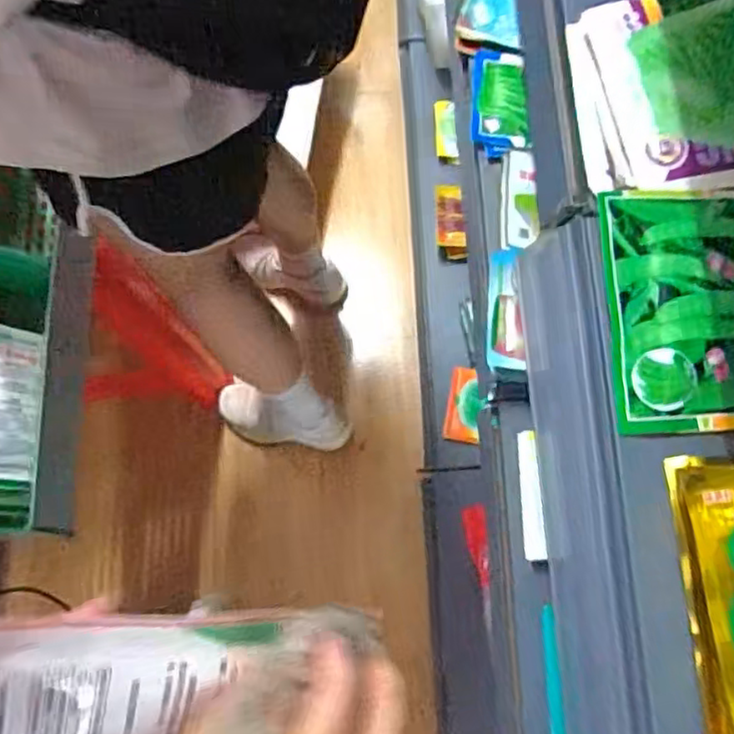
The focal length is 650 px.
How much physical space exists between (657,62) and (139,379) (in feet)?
3.344

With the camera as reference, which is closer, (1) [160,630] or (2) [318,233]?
(1) [160,630]

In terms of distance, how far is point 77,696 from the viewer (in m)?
0.231

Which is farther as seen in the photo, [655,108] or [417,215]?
[417,215]

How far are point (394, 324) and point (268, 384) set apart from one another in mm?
960

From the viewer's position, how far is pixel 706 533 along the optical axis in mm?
272

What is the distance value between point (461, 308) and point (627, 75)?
31.15 inches

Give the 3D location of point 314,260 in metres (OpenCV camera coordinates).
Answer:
(-0.096, -0.198, 1.260)

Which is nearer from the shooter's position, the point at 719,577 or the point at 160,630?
the point at 160,630

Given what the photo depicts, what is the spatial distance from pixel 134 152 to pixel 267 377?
1.642 ft

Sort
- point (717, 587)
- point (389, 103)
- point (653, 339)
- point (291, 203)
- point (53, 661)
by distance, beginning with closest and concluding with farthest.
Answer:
point (53, 661) → point (717, 587) → point (653, 339) → point (291, 203) → point (389, 103)

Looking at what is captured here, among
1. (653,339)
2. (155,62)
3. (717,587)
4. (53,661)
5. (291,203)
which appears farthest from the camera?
(291,203)

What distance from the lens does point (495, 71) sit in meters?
0.814

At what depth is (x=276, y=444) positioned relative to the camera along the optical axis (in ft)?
4.020

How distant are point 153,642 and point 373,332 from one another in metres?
1.725

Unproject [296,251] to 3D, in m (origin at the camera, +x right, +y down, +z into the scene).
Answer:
(-0.127, -0.213, 1.252)

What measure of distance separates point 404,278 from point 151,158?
4.440 ft

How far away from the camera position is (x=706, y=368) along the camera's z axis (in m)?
0.311

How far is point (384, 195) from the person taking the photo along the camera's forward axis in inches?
70.35

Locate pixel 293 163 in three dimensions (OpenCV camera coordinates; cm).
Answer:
(-11.9, -33.7, 113.2)

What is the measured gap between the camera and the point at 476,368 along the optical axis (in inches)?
43.10

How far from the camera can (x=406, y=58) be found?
1380 mm

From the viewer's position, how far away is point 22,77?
480 millimetres
